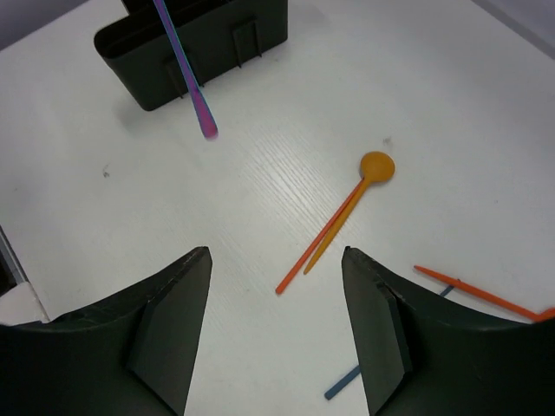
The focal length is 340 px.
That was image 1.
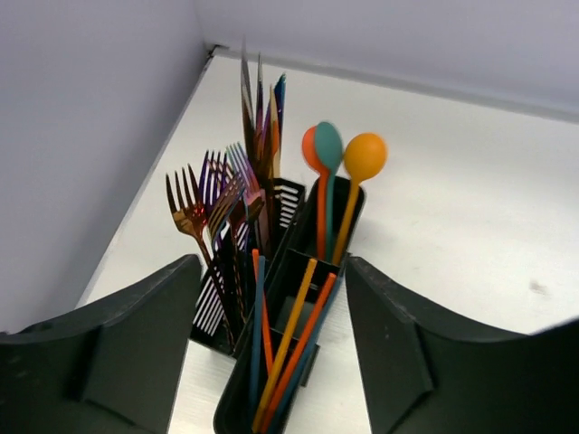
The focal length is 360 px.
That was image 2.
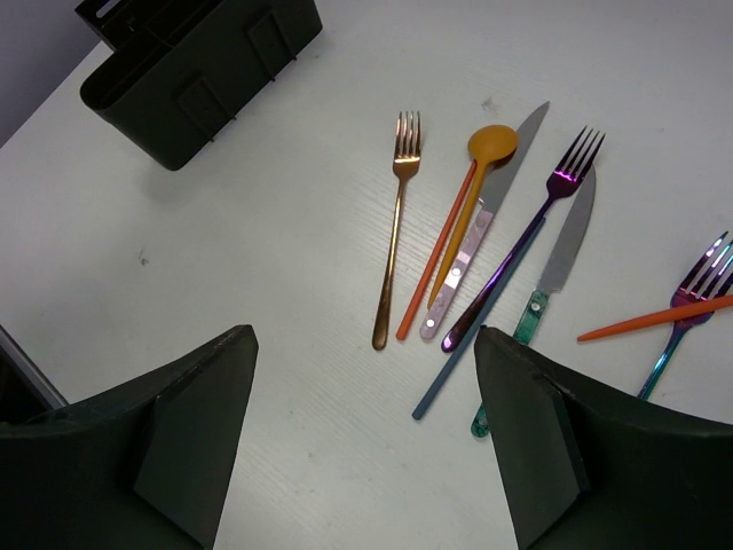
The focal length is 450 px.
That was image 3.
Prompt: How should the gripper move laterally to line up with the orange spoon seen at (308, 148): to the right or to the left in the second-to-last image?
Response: Right.

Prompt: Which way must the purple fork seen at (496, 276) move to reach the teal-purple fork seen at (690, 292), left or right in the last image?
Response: Right.

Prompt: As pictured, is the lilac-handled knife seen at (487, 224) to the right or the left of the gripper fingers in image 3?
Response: Right.

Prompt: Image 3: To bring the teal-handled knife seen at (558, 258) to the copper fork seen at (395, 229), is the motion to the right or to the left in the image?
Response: Left.

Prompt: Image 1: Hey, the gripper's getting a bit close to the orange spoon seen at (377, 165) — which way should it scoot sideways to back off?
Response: Left.

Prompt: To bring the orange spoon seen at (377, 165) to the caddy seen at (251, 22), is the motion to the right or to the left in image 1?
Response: Left.

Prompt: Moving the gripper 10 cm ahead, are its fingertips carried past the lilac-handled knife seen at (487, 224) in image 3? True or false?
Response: False.

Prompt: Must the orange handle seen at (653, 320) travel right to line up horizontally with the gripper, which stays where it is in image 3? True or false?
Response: False.

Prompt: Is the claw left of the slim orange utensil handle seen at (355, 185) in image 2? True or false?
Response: True.

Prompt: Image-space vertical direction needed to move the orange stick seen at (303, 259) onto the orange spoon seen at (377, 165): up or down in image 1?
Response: Up.

